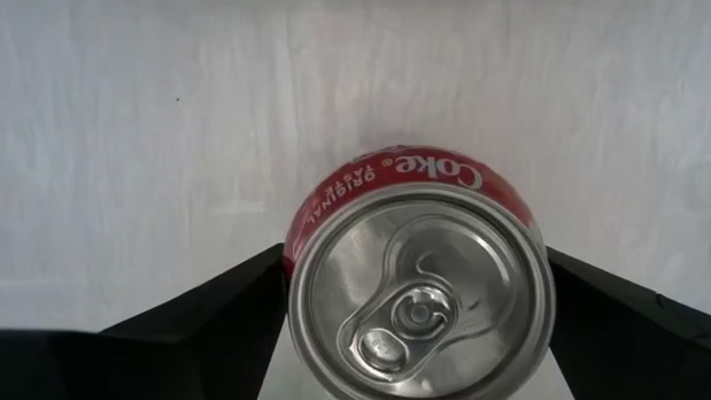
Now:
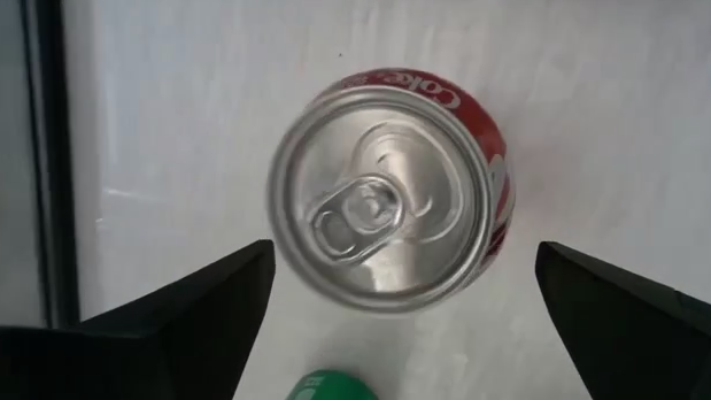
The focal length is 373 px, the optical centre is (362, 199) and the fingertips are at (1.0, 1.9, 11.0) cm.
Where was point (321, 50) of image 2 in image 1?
[155, 96]
